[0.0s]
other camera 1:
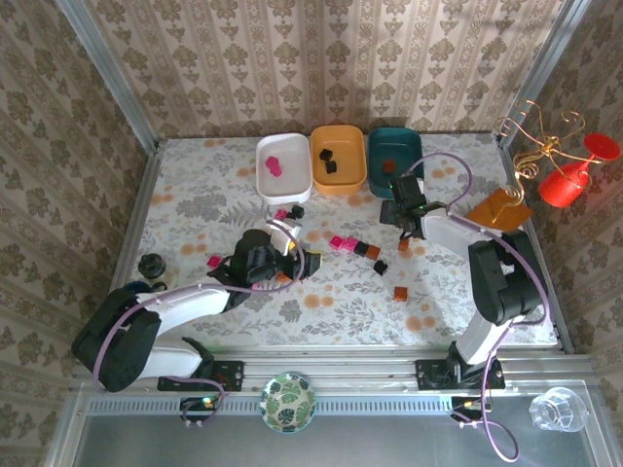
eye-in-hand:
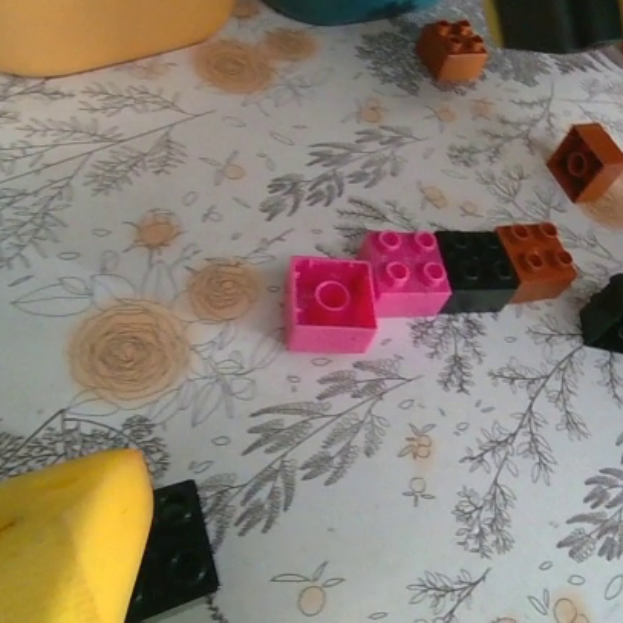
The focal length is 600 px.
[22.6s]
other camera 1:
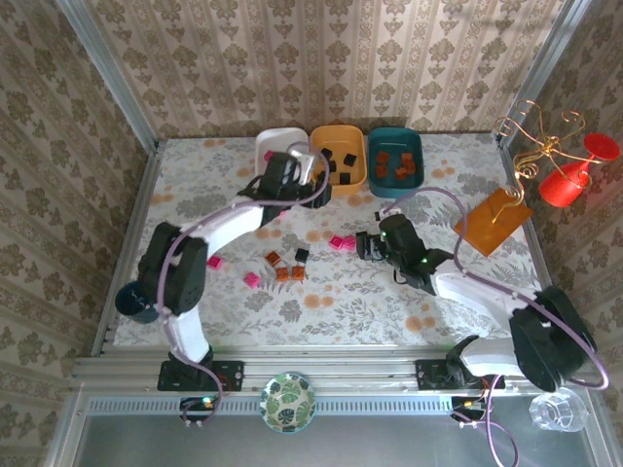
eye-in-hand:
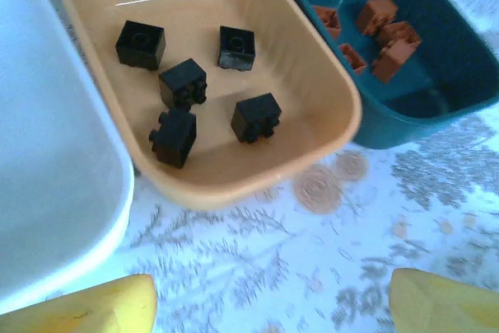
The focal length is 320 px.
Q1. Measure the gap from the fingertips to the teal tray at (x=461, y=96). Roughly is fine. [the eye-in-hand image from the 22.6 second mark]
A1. 317 millimetres

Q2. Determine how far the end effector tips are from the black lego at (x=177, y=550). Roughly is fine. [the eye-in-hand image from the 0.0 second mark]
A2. 101 millimetres

